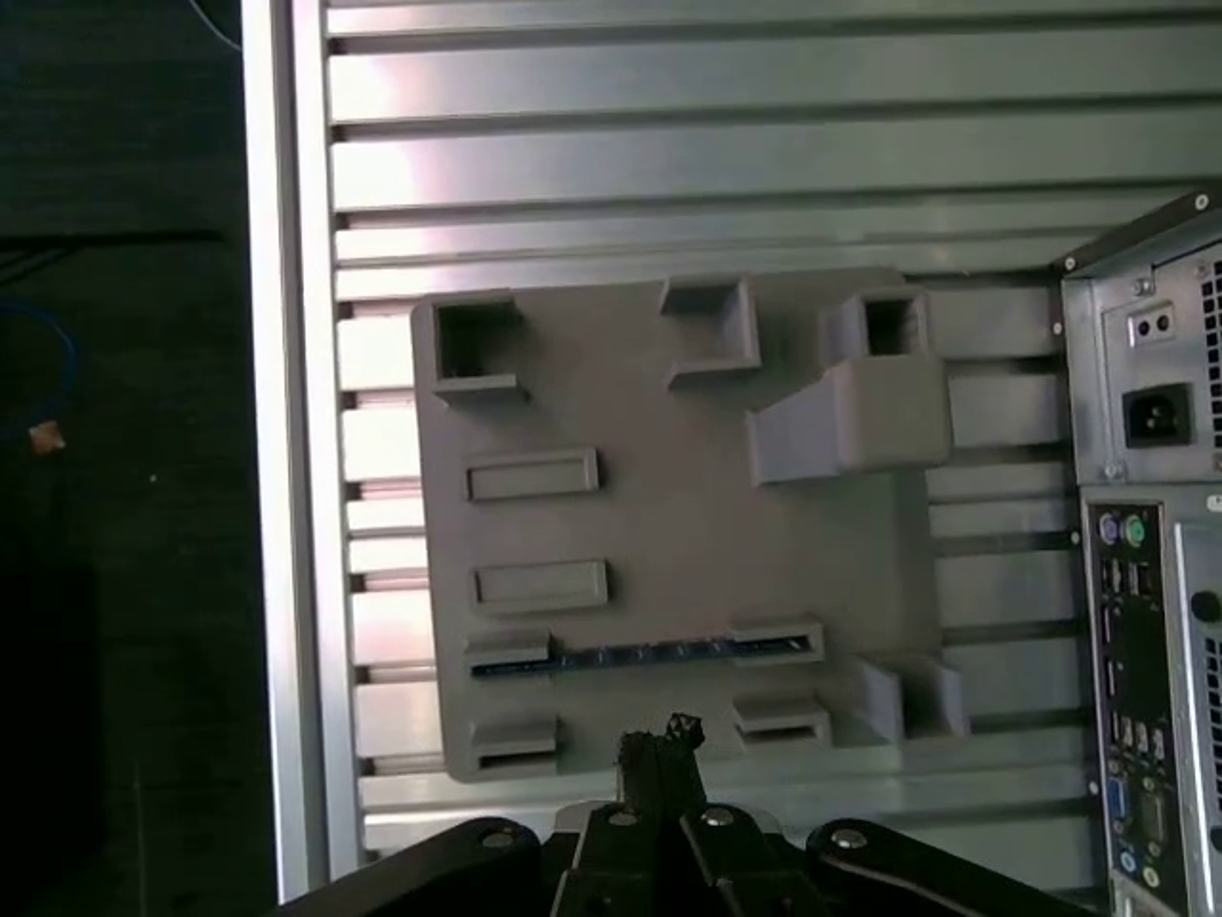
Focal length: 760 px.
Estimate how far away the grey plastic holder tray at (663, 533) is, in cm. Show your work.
Physical size ≈ 21.3 cm
Edge pixels: (427, 539), (922, 503)
Size in pixels = √((922 − 427)² + (539 − 503)²) = 496 px
Depth = focal length × physical size ÷ size in pixels = 760 × 21.3 ÷ 496 = 32.6 cm
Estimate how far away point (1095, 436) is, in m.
0.325
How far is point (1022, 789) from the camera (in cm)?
33.2
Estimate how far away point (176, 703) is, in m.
1.103
